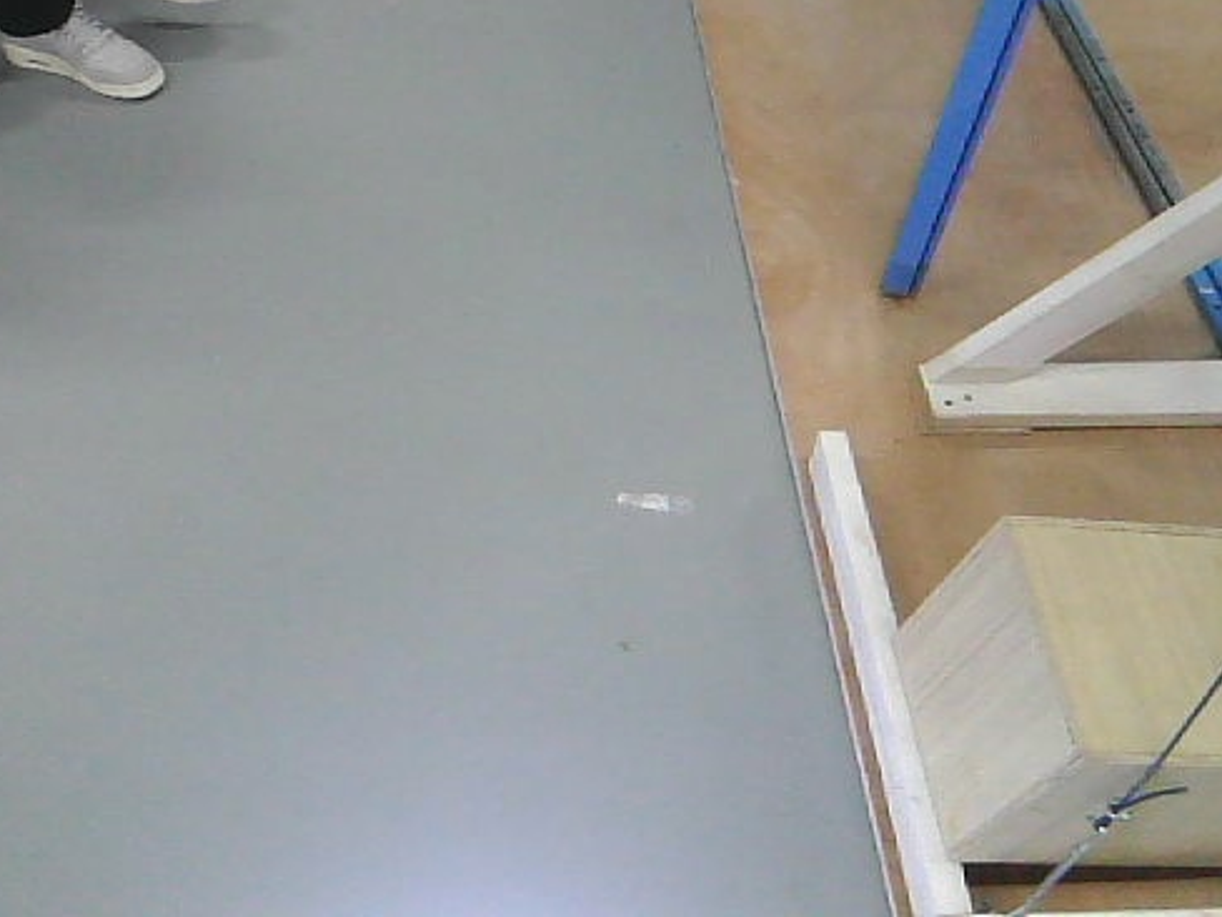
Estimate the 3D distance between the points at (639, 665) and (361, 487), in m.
0.40
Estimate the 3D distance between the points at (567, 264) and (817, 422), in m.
0.42
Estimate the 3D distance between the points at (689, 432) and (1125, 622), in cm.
60.6
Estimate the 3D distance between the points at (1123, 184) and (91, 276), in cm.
148.4
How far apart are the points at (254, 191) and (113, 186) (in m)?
0.22
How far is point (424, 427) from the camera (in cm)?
156.4
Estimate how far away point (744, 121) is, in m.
1.90
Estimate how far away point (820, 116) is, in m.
1.91
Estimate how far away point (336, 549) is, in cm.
145.3
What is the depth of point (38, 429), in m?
1.57
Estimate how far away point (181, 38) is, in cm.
207.8
